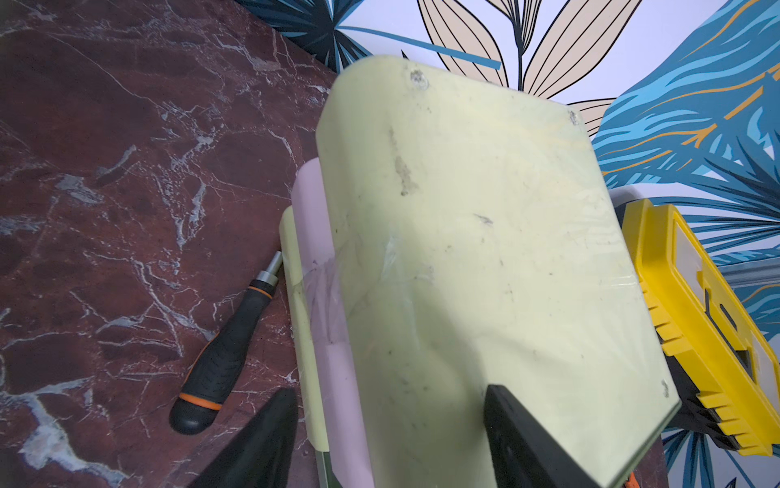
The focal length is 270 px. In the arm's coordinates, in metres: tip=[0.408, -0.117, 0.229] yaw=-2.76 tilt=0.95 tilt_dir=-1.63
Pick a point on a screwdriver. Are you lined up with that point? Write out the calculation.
Screwdriver: at (209, 382)
Where the gripper would land if lowered vertically: (389, 397)
Error right in the image ≈ -0.056 m
Error up in the image ≈ -0.006 m, ignoring height (the point only appears above the landing spot because of the viewpoint)
Image right, in the arm's axes = (cos(yaw), sin(yaw)) = (cos(-2.76), sin(-2.76)) = (-0.928, -0.372)
Image up, in the arm's axes = (-sin(yaw), cos(yaw)) = (0.372, -0.928)
Move = error right × image right + error up × image up = -0.056 × (-0.928, -0.372) + (-0.006) × (0.372, -0.928) = (0.050, 0.026) m
Target = tip + move = (0.408, -0.117) + (0.050, 0.026) = (0.458, -0.091) m
Length of the move = √(0.050² + 0.026²) = 0.056 m
Lined up (within 0.02 m)? 0.056 ≥ 0.02, so no
